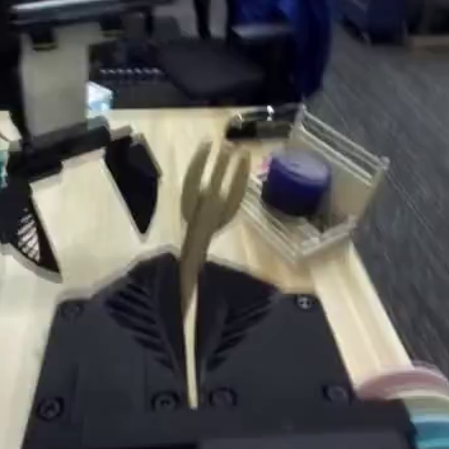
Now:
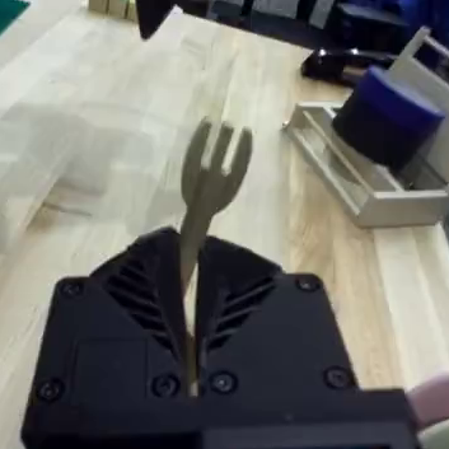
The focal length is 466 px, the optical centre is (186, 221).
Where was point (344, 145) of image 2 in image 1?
[273, 209]
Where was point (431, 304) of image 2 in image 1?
[355, 311]
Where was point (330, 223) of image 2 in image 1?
[277, 271]
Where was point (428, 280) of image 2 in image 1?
[350, 293]
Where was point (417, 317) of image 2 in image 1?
[348, 324]
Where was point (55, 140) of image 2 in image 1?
[79, 275]
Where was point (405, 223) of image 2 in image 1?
[327, 253]
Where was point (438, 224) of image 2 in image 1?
[349, 244]
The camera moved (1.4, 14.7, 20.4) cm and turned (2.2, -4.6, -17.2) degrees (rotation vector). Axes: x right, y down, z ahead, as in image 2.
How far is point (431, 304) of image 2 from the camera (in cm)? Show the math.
In image 1: (355, 311)
Lens distortion: small
Without the rotation = (355, 311) rotated by (-2.2, 4.6, 17.2) degrees = (361, 386)
Parallax in y = 386 − 304 = 82 px
Pixels from centre = 386 − 221 = 165 px
Depth = (focal length × move down − pixels from centre × move ahead) / parallax = (466 × 14.7 − 165 × 20.4) / 82 = (6850.2 − 3366) / 82 = 3484.2 / 82 = 42.5 cm
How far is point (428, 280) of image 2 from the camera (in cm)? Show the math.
In image 1: (350, 293)
Lens distortion: small
Without the rotation = (350, 293) rotated by (-2.2, 4.6, 17.2) degrees = (362, 367)
Parallax in y = 367 − 280 = 87 px
Pixels from centre = 367 − 221 = 146 px
Depth = (focal length × move down − pixels from centre × move ahead) / parallax = (466 × 14.7 − 146 × 20.4) / 87 = (6850.2 − 2978.4) / 87 = 3871.8 / 87 = 44.5 cm
